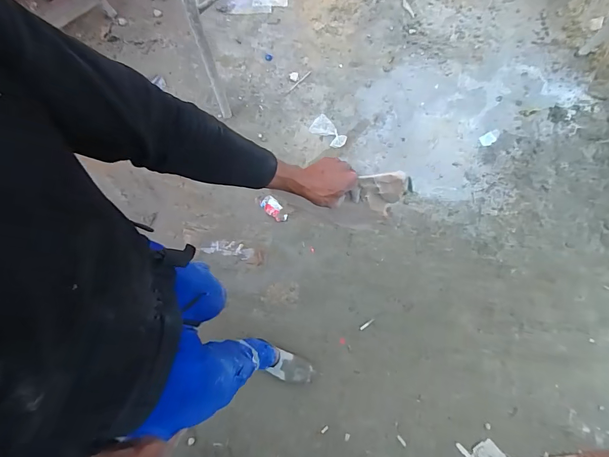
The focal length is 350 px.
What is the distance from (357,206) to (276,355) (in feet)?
2.79

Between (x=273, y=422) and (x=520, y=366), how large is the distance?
1027 mm

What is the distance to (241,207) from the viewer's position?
169.8 cm

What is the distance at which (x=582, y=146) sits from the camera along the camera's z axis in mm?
1812

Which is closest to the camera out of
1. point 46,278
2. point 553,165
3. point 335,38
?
point 46,278

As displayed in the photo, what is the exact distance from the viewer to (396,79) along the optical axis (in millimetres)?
1937

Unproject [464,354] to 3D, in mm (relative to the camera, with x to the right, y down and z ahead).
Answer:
(658, 518, 1460)

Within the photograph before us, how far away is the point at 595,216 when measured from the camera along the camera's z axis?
167.2 cm

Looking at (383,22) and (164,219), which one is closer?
(164,219)

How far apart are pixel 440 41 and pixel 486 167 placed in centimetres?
81.2

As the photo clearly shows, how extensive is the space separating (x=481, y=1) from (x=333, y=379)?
7.529 ft

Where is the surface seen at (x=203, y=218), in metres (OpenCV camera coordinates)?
(-0.480, -0.047, 1.684)

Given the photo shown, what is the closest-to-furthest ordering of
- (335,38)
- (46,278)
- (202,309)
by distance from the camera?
(46,278) → (202,309) → (335,38)

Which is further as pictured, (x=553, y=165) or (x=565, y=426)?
(x=553, y=165)

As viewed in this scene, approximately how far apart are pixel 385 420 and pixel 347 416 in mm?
145

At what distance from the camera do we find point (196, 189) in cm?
173.9

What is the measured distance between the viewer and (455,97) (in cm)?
190.4

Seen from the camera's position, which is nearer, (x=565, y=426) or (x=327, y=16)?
(x=565, y=426)

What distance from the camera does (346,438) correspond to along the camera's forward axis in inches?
53.01

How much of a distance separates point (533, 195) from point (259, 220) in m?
1.31

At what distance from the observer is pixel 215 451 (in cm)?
133.1

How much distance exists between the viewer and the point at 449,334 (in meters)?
1.48

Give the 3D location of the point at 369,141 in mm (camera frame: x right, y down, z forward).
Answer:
(332, -447, 1818)
